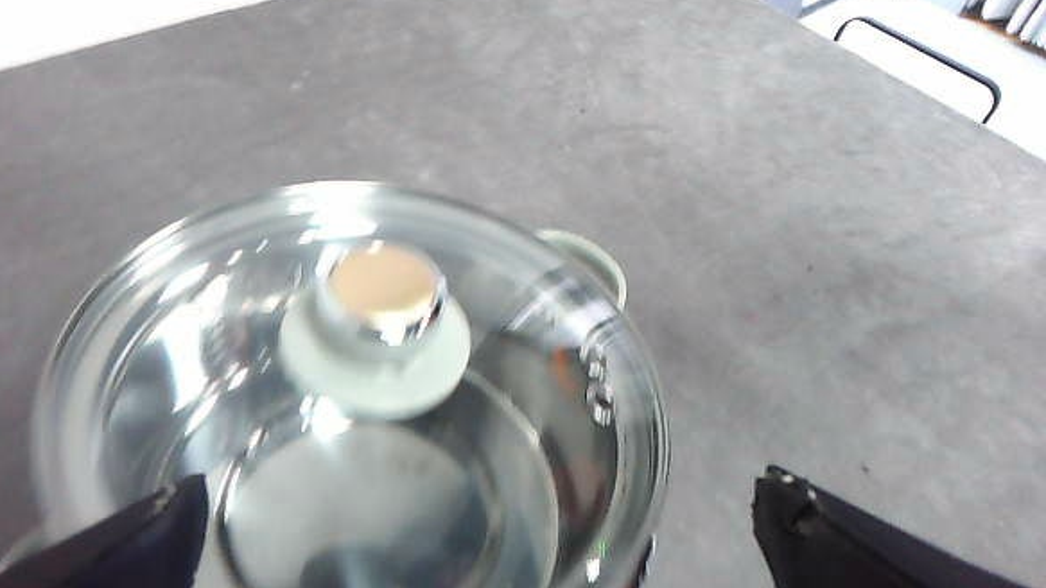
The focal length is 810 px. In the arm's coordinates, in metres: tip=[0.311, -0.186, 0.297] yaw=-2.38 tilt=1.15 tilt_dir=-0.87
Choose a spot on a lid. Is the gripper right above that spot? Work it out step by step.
Lid: at (221, 370)
Spot straight below the gripper: below the picture
Offset right in the picture ≈ -0.102 m
Offset up in the picture ≈ 0.187 m
Picture right, in the arm's axes = (cos(yaw), sin(yaw)) = (cos(-2.38), sin(-2.38)) = (-0.724, -0.690)
Picture up, in the arm's axes = (-sin(yaw), cos(yaw)) = (0.690, -0.724)
Move = offset right · picture right + offset up · picture up = -0.102 · (-0.724, -0.690) + 0.187 · (0.690, -0.724) = (0.203, -0.065) m
Goal = tip + move = (0.311, -0.186) + (0.203, -0.065) = (0.514, -0.251) m
Length of the move = √(0.203² + (-0.065)²) = 0.213 m
Lined up (within 0.02 m)? 0.213 ≥ 0.02, so no
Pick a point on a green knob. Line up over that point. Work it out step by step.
Green knob: at (374, 323)
Spot straight below the gripper: below the picture
Offset right in the picture ≈ -0.028 m
Offset up in the picture ≈ 0.126 m
Picture right, in the arm's axes = (cos(yaw), sin(yaw)) = (cos(-2.38), sin(-2.38)) = (-0.724, -0.690)
Picture up, in the arm's axes = (-sin(yaw), cos(yaw)) = (0.690, -0.724)
Move = offset right · picture right + offset up · picture up = -0.028 · (-0.724, -0.690) + 0.126 · (0.690, -0.724) = (0.107, -0.072) m
Goal = tip + move = (0.311, -0.186) + (0.107, -0.072) = (0.418, -0.258) m
Length of the move = √(0.107² + (-0.072)²) = 0.129 m
Lined up before moving (within 0.02 m)? 0.129 ≥ 0.02, so no
